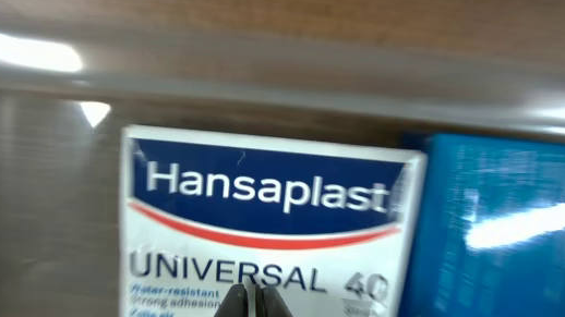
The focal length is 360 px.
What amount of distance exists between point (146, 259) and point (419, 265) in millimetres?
82

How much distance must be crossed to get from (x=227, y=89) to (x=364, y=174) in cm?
6.3

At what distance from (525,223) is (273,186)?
0.256 feet

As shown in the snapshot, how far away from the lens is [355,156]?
10.0cm

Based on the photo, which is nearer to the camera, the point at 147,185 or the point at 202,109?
the point at 147,185

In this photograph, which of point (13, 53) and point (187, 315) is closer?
point (187, 315)

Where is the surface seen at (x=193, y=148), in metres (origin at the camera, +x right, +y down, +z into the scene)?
(-0.024, -0.003, 0.095)

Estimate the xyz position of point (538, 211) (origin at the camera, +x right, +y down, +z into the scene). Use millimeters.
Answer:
(77, 16, 110)

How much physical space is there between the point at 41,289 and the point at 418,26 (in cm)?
18.4

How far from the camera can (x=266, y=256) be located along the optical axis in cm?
10.1

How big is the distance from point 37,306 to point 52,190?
5.3 centimetres

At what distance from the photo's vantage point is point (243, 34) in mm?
131

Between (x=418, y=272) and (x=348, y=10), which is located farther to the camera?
(x=348, y=10)

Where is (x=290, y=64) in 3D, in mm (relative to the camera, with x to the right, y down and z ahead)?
(3, -35, 134)

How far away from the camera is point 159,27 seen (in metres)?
0.128

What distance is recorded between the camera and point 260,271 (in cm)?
10.1

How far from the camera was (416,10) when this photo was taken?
0.440 ft

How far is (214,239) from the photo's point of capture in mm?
99

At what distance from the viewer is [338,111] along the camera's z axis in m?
0.138

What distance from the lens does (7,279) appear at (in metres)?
0.139

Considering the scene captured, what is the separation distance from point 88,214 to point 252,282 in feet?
0.260
